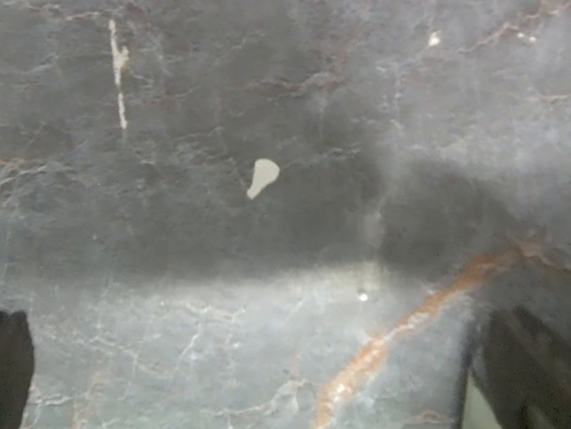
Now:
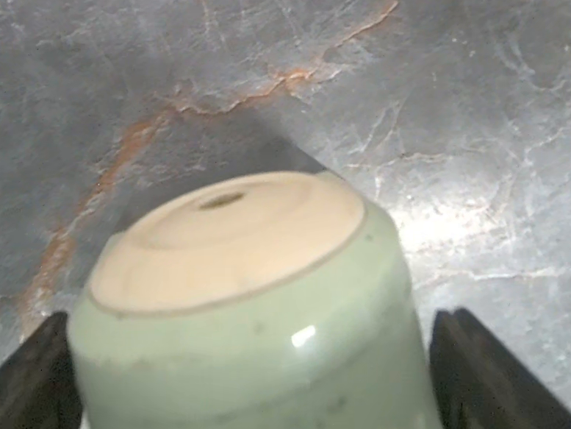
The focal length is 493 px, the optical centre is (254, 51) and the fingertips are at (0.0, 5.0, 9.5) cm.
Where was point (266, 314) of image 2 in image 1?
out of view
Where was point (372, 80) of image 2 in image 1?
out of view
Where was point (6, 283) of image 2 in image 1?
[314, 371]
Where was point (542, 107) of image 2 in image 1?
out of view
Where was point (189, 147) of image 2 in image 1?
[523, 294]
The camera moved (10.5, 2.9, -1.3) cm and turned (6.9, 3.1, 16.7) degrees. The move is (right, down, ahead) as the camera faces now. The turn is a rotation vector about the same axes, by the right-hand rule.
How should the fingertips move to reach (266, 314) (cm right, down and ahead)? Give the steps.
Match in image 1: out of view, so can't triangulate
Estimated depth ≈ 6.3 cm
Right of the camera ≈ 0.2 cm
Down from the camera ≈ 3.2 cm
Offset = (right, down, depth) - fingertips = (0.2, 3.2, 6.3) - (0.0, 5.0, 9.5) = (0.2, -1.8, -3.2) cm
Between the fingers? no
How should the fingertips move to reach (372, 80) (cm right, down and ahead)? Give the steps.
Match in image 1: out of view, so can't triangulate
Estimated depth ≈ 15.6 cm
Right of the camera = (x - centre x) · depth / focal length = (372 - 254) · 15.6 / 493 = 3.7 cm
Down from the camera = (y - centre y) · depth / focal length = (80 - 51) · 15.6 / 493 = 0.9 cm
Offset = (right, down, depth) - fingertips = (3.7, 0.9, 15.6) - (0.0, 5.0, 9.5) = (3.7, -4.1, 6.1) cm
Between the fingers? no
